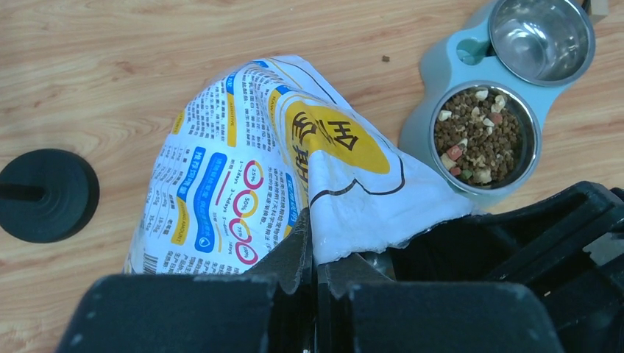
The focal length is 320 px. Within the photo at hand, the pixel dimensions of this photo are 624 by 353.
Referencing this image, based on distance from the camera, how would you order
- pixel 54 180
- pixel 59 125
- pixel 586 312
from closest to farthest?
pixel 586 312 → pixel 54 180 → pixel 59 125

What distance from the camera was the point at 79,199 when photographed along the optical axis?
0.36 metres

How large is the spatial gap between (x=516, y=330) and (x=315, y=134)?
4.52 inches

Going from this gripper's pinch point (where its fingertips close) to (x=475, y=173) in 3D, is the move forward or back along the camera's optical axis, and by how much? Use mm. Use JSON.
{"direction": "forward", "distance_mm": 221}

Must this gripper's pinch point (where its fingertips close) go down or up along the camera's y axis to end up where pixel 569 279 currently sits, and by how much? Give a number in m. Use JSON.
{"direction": "down", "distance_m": 0.017}

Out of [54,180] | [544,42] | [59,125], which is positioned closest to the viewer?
[54,180]

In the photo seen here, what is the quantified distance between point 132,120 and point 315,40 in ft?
0.82

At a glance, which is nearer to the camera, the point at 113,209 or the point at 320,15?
the point at 113,209

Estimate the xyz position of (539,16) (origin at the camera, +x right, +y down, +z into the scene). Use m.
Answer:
(0.286, -0.211, 0.405)

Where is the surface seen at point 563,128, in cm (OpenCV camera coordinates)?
(33.0, -6.9, 42.3)

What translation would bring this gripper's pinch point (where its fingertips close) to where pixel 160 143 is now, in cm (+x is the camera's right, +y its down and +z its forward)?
(-19.1, -6.2, 23.8)

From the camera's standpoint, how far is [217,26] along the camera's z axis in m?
0.41

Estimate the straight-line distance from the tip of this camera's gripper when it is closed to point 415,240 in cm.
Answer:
6.1

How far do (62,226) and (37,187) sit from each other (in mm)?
50

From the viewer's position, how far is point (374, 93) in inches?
16.23

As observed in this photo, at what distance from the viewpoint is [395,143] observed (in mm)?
406

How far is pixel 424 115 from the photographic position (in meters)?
0.37

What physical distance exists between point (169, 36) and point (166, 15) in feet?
0.10

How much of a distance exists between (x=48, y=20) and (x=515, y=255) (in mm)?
550

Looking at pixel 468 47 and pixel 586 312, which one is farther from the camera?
pixel 468 47

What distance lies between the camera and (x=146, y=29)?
404mm

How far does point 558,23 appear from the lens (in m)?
0.40

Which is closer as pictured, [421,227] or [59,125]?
[421,227]

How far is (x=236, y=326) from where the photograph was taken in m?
0.03

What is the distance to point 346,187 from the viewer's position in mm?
128

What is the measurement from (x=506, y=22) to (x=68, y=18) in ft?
1.84

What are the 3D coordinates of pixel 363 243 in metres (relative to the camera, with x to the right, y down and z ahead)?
(0.016, 0.022, 0.111)
